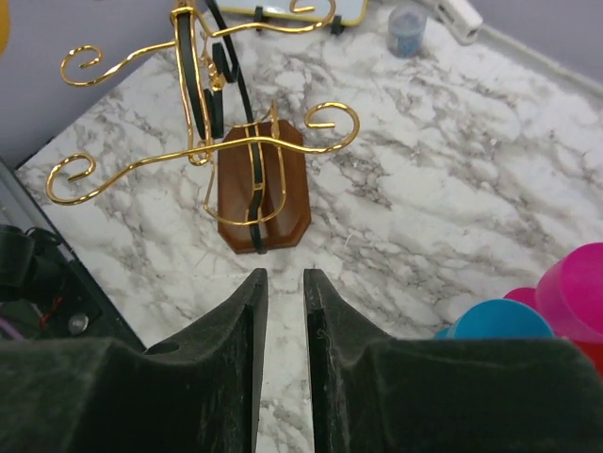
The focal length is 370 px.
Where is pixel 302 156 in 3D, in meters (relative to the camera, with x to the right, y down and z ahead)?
(-0.001, -0.111, 0.573)

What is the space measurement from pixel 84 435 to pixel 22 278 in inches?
21.43

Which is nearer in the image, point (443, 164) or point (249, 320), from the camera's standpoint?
point (249, 320)

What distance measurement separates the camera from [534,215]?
494mm

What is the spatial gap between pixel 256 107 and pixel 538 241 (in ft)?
1.540

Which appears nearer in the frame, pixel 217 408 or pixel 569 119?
pixel 217 408

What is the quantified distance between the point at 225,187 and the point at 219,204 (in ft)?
0.094

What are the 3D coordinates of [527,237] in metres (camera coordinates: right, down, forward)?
(0.296, 0.012, 0.485)

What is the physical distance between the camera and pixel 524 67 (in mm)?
579

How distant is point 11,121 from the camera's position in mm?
646

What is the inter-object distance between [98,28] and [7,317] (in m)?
0.504

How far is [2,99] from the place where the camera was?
2.016ft

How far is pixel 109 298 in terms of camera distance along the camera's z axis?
1.791ft

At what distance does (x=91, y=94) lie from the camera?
2.340ft

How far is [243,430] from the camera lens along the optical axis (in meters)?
0.106

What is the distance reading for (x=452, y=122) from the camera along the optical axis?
562mm

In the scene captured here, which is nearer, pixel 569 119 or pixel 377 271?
pixel 377 271

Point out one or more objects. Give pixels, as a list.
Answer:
- wine glass rack (273, 189)
